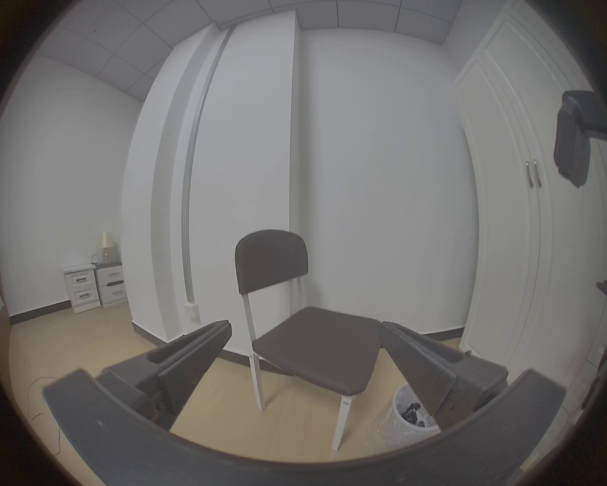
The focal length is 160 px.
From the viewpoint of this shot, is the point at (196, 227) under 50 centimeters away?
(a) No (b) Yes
(a) No
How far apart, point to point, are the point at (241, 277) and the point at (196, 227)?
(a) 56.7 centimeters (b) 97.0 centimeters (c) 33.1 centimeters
(a) 56.7 centimeters
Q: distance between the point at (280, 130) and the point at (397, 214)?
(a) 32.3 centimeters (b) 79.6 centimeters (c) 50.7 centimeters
(b) 79.6 centimeters
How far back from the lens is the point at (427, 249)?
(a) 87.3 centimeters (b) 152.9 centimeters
(a) 87.3 centimeters
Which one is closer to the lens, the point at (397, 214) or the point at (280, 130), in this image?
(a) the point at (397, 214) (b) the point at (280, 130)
(b) the point at (280, 130)
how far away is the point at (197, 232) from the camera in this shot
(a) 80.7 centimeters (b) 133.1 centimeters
(a) 80.7 centimeters
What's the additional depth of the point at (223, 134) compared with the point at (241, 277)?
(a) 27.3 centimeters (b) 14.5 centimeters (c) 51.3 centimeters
(a) 27.3 centimeters
